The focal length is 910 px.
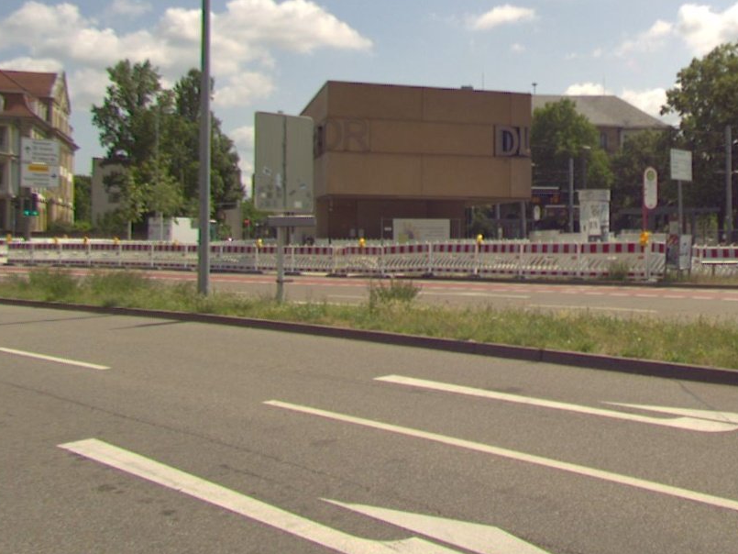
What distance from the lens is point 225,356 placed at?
35.8 feet

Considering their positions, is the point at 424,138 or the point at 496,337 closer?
the point at 496,337

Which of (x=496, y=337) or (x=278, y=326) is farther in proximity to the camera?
(x=278, y=326)

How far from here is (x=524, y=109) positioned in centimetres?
4024

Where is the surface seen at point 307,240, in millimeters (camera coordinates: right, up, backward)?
(-2594, 1624, -42076)

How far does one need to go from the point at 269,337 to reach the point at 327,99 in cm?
2719

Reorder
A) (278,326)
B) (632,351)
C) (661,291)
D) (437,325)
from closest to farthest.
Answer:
1. (632,351)
2. (437,325)
3. (278,326)
4. (661,291)

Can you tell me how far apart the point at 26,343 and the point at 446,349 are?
19.9ft

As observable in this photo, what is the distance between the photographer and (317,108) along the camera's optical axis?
41649 mm

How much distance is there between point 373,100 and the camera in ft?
128

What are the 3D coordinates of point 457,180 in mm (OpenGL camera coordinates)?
(3919, 4111, -39849)

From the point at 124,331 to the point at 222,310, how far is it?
1.49 meters

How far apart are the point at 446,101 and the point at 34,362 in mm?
30463

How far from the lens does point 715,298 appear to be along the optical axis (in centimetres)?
1838

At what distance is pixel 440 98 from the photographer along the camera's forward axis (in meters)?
39.5

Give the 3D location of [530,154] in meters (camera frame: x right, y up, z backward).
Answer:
(7.25, 5.35, -40.53)

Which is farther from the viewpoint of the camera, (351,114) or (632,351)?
(351,114)

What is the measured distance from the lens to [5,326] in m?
16.1

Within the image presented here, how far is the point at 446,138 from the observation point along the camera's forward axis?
130 ft

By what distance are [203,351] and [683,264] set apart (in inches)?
583

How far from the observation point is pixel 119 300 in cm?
1742

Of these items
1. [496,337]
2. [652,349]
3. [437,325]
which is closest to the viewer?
[652,349]

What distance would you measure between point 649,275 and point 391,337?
1322cm
